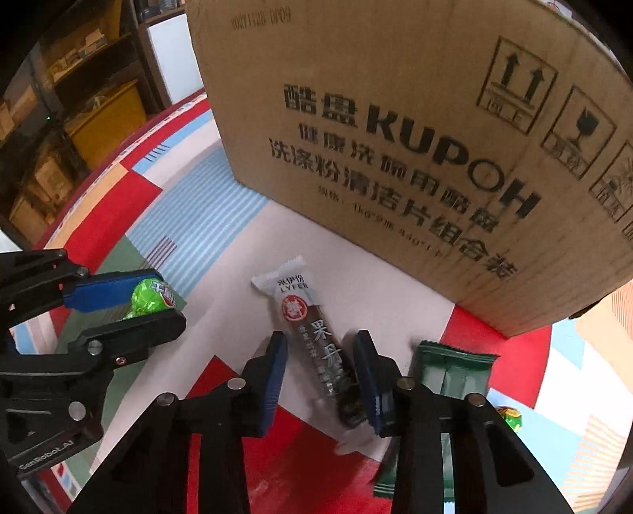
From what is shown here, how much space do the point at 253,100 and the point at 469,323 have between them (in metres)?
0.173

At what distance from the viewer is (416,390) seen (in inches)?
2.87

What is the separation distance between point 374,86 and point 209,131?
0.247 m

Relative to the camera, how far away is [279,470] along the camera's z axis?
97mm

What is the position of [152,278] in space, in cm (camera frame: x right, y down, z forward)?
(-8.8, 0.3, 10.6)

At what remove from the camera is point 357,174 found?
10.0cm

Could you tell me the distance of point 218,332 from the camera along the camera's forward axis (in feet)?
0.430

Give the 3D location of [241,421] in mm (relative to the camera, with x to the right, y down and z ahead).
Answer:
(-24, 46, 63)

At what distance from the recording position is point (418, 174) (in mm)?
80

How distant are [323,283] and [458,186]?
3.66 inches

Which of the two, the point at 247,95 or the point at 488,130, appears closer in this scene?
the point at 488,130

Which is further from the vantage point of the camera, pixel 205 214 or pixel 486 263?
pixel 205 214

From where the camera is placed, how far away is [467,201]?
0.244ft

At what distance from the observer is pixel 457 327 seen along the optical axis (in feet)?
0.421

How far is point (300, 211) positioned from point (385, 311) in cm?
8.4

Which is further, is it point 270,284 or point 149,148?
point 149,148

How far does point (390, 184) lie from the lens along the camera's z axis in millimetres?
93

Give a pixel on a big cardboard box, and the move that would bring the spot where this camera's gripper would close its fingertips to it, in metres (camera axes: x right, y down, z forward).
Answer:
(396, 138), offset (0.025, -0.083, -0.056)

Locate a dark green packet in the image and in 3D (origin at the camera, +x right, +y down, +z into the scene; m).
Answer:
(455, 372), at (0.073, 0.054, 0.109)
